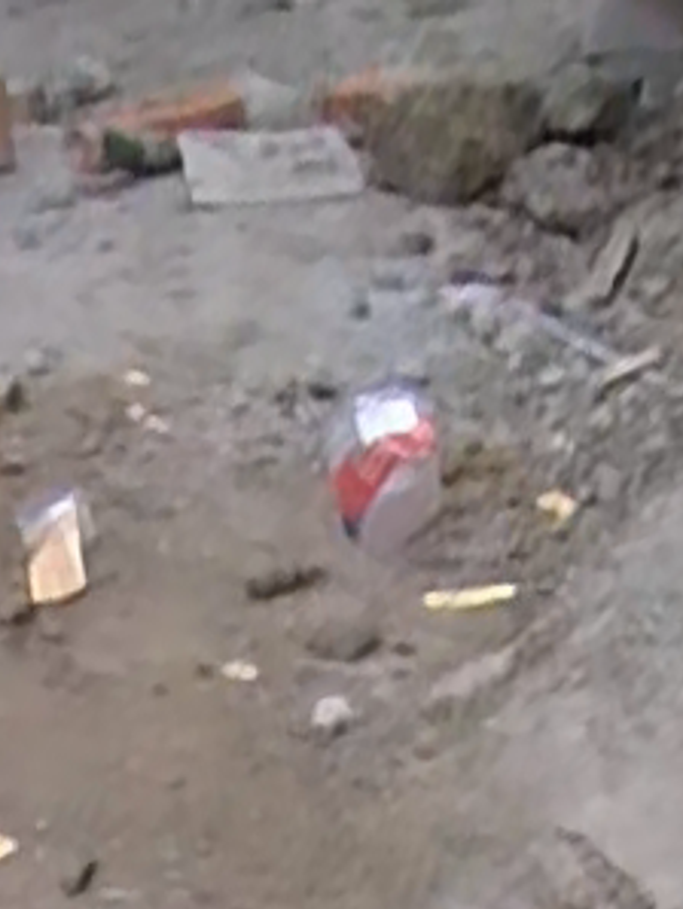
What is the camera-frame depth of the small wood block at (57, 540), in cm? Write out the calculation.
Edges: (48, 503), (63, 600)
Physical size parallel to the image plane ~ 6.9 cm
Size in pixels = sqrt((63 - 48)**2 + (600 - 503)**2) = 98 px
Focal length ~ 1750 px
Distance from the camera = focal length * physical size / size in pixels = 1750 * 6.9 / 98 = 123.2 cm
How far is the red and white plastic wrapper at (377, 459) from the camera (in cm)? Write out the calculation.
Edges: (373, 386), (394, 552)
Physical size parallel to the image plane ~ 11.6 cm
Size in pixels = sqrt((394 - 373)**2 + (552 - 386)**2) = 167 px
Distance from the camera = focal length * physical size / size in pixels = 1750 * 11.6 / 167 = 121.6 cm
